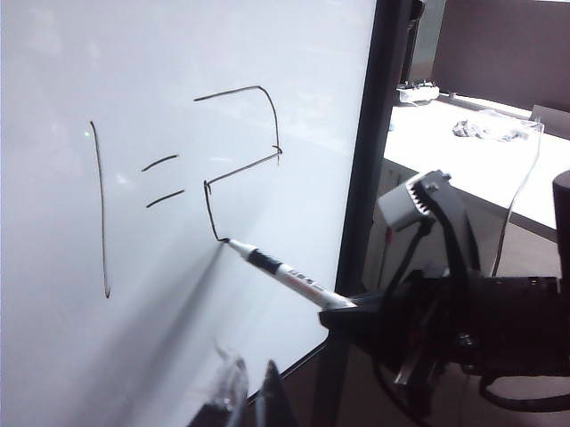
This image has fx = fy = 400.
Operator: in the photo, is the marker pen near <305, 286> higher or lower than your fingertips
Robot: higher
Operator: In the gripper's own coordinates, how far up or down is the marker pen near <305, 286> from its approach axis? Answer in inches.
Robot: down: 4.9 in
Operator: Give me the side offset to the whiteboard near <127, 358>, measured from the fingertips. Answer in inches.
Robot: left: 4.9 in
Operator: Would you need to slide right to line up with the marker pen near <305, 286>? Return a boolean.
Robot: true
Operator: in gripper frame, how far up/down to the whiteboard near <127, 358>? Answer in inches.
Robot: down: 7.1 in
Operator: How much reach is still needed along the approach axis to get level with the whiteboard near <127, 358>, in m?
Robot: 0.165 m
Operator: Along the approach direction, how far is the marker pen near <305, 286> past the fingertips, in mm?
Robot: 187 mm
